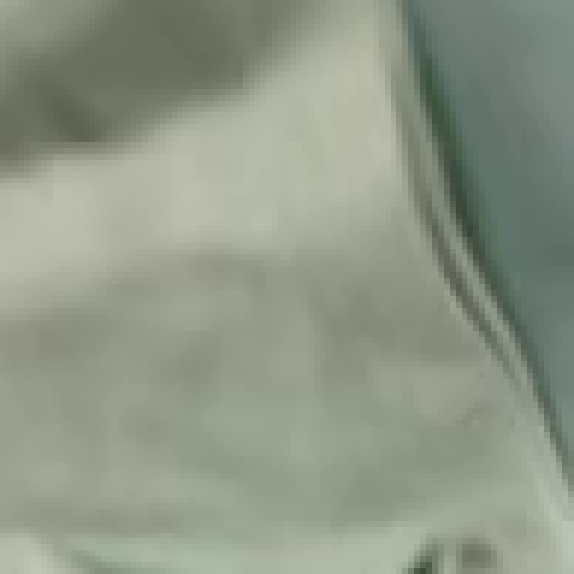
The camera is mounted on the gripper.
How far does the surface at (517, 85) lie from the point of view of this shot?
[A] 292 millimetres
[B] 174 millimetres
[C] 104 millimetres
B
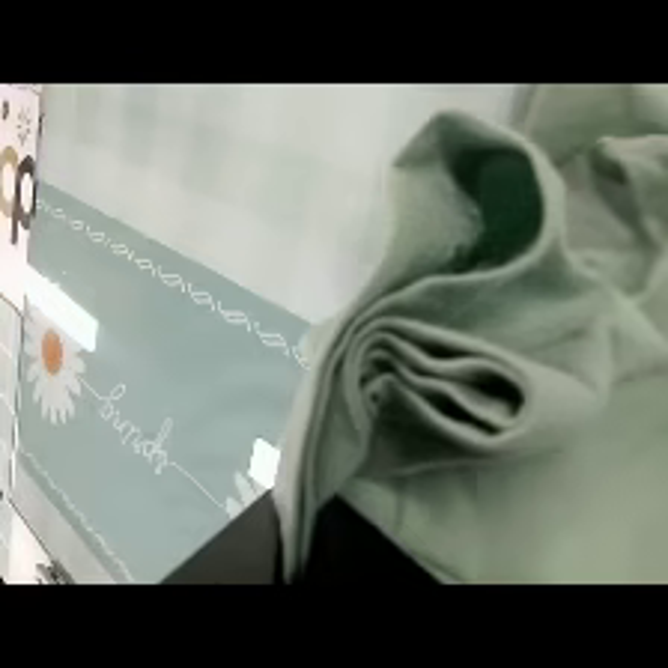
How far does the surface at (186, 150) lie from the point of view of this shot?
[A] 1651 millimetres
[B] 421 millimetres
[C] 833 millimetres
B
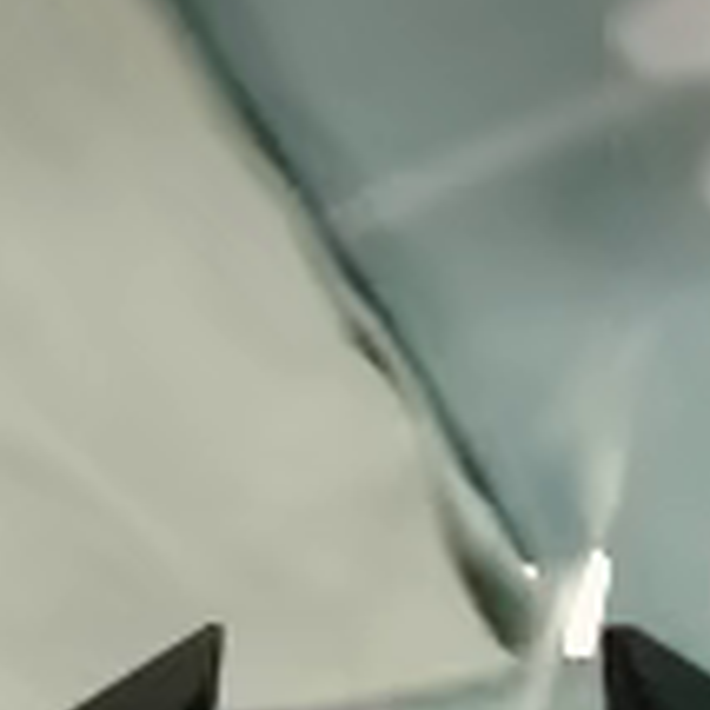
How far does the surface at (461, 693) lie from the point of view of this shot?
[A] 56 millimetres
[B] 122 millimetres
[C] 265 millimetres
C
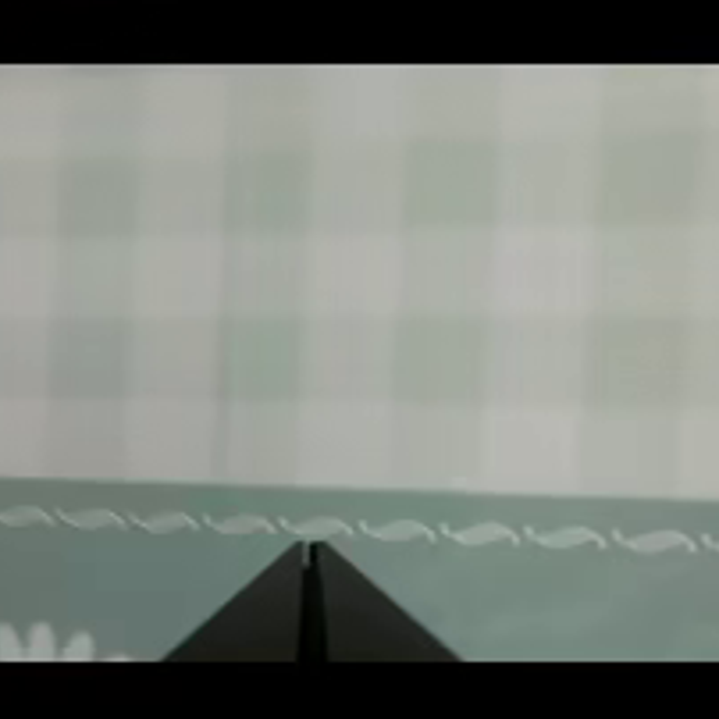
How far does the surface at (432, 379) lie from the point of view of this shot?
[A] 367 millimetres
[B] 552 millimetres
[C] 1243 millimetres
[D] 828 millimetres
A
